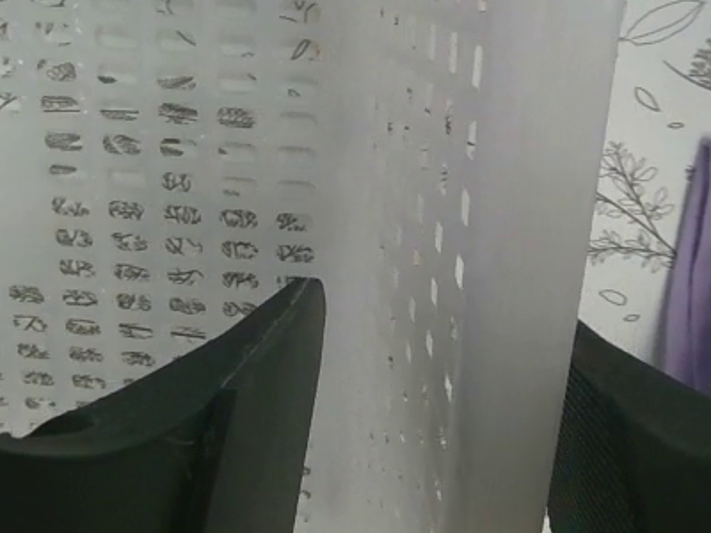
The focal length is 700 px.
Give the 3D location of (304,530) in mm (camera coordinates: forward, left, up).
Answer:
(242, 16, -88)

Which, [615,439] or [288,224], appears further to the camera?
[288,224]

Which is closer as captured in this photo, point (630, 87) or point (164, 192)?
point (630, 87)

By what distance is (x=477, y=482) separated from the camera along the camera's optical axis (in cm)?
9.3

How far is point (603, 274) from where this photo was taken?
0.654 ft

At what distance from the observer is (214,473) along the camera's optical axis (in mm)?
81

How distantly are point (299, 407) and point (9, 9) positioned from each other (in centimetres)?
13.6

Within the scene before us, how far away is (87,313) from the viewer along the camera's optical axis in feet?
0.723

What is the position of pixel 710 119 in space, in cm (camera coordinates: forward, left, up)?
(17.8, -9.6, 4.0)

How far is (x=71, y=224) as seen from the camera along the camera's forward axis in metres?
0.210

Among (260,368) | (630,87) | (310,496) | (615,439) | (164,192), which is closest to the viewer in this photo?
(615,439)

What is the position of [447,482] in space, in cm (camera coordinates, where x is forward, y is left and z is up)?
(9.8, -1.3, -3.0)

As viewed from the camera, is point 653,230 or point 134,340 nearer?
point 653,230

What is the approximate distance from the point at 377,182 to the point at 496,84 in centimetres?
9.8

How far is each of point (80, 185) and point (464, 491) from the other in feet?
0.504

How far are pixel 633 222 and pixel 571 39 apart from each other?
0.444 feet

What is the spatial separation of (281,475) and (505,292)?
0.055 m

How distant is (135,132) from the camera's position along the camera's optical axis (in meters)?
0.197

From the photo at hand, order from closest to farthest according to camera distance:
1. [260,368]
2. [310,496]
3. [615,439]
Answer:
[615,439] < [260,368] < [310,496]

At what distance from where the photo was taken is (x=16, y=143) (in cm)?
20.2

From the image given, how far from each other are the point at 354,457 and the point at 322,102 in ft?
0.357

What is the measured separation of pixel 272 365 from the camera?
0.356 ft

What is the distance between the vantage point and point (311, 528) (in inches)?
9.51
